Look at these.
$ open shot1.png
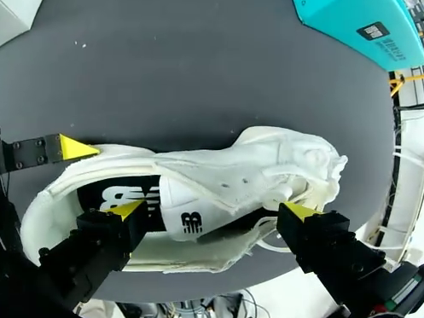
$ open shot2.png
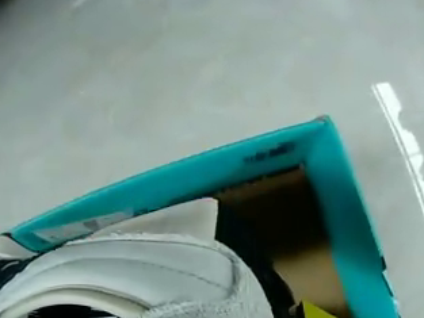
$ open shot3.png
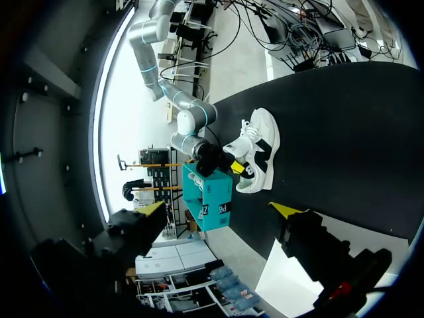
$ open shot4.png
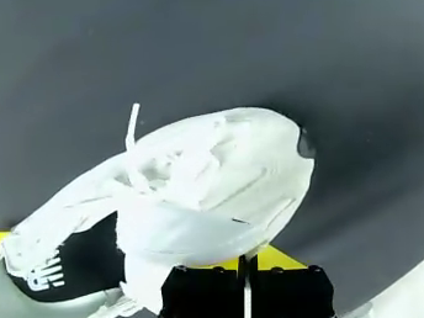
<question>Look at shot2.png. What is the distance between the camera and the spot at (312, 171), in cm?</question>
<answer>29 cm</answer>
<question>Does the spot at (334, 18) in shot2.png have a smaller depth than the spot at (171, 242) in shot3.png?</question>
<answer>yep</answer>
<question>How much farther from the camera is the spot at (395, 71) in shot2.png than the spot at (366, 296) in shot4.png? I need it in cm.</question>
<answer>90 cm</answer>
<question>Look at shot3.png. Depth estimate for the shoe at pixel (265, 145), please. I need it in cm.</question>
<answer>42 cm</answer>
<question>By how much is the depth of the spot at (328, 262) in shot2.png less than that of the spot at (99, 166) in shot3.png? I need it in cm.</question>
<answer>221 cm</answer>
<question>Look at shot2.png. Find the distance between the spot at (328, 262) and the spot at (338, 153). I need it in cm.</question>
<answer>17 cm</answer>
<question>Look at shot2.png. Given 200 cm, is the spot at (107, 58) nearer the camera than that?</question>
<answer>yep</answer>
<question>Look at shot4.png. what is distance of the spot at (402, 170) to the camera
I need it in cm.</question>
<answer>19 cm</answer>
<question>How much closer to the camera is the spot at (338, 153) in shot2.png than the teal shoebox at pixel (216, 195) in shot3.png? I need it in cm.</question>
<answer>46 cm</answer>
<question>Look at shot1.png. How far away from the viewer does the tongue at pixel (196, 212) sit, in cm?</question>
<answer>10 cm</answer>
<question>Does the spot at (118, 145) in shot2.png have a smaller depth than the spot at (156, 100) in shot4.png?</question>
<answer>nope</answer>
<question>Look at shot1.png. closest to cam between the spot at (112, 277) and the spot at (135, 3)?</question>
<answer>the spot at (135, 3)</answer>
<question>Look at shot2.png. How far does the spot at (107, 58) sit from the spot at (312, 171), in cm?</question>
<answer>149 cm</answer>
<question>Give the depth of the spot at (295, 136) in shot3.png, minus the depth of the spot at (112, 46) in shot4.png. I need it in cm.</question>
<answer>17 cm</answer>
